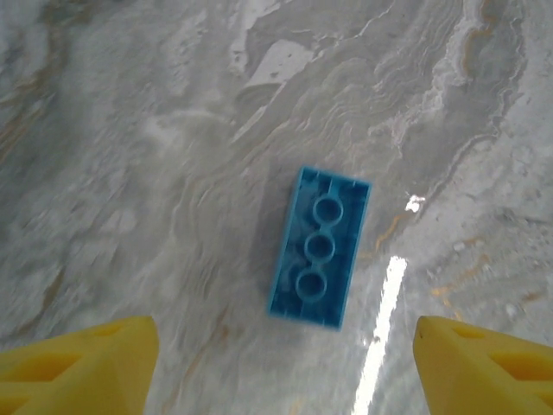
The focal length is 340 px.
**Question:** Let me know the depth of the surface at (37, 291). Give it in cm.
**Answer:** 15.2

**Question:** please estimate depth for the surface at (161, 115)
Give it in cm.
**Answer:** 16.4

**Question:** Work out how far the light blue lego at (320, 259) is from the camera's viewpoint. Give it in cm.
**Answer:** 14.2

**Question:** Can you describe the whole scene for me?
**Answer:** A single blue toy brick lies upside down on a grey, marble-patterned surface with white and brownish veins. Two yellow gripper fingers reach in from the lower corners, and a bright streak of reflected light shines on the glossy surface to the right of the brick.

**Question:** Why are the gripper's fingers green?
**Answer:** They aren't green; the gripper's fingers are yellow.

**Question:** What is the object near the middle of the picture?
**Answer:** It's a blue toy building brick lying upside down, with its hollow underside facing up.

